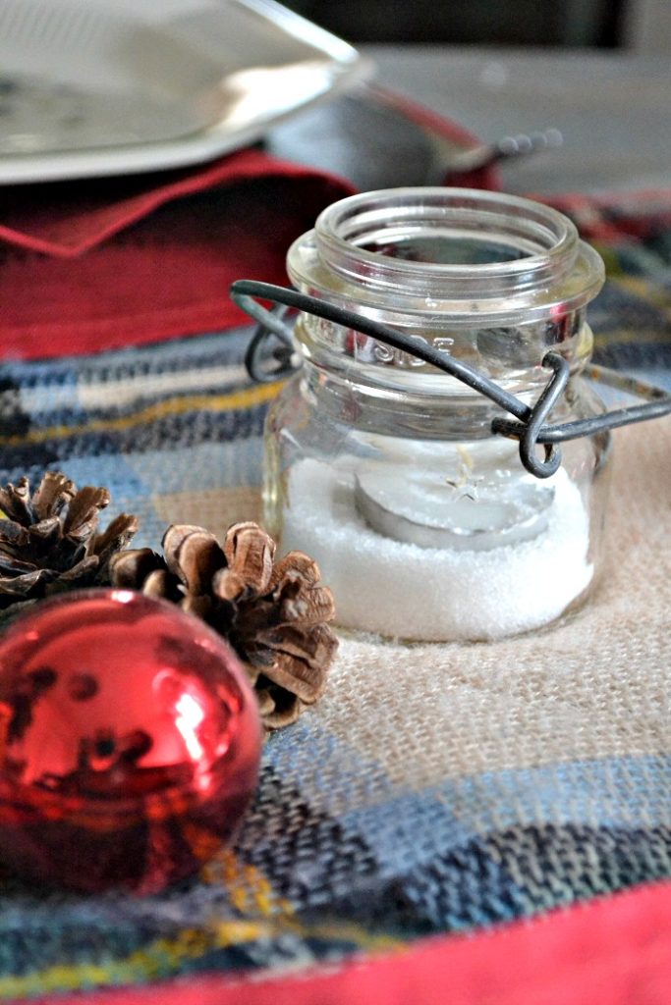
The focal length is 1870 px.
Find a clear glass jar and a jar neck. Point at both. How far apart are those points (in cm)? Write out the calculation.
Clear glass jar: at (432, 433), depth ≈ 39.0 cm
Jar neck: at (450, 279), depth ≈ 37.1 cm
Gap across the image ≈ 3.0 cm
Depth gap = 39.0 - 37.1 = 1.9 cm
Distance = √(gap across the image² + depth gap²) = √(3.0² + 1.9²) = 3.6 cm
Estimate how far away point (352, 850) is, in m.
0.32
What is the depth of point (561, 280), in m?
0.39
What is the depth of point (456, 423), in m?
0.39
